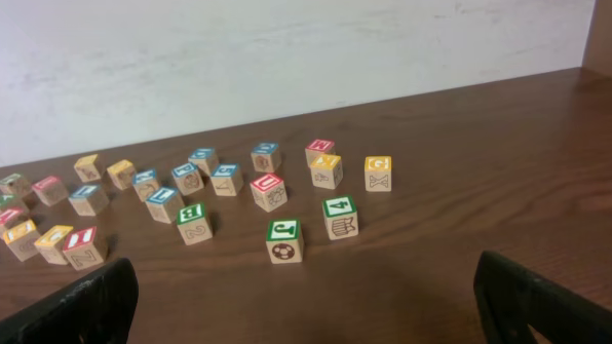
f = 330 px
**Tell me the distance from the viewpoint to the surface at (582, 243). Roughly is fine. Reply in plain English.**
The camera sees the surface at (582, 243) at a depth of 0.29 meters.

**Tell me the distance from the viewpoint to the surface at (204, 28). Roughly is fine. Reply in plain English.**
The camera sees the surface at (204, 28) at a depth of 0.53 meters.

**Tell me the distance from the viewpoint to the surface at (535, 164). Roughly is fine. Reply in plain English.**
The camera sees the surface at (535, 164) at a depth of 0.39 meters.

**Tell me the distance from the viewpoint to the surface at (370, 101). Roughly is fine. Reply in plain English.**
The camera sees the surface at (370, 101) at a depth of 0.62 meters.

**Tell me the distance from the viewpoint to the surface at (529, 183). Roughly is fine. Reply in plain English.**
The camera sees the surface at (529, 183) at a depth of 0.37 meters.

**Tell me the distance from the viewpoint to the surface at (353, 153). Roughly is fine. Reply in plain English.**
The camera sees the surface at (353, 153) at a depth of 0.48 meters.

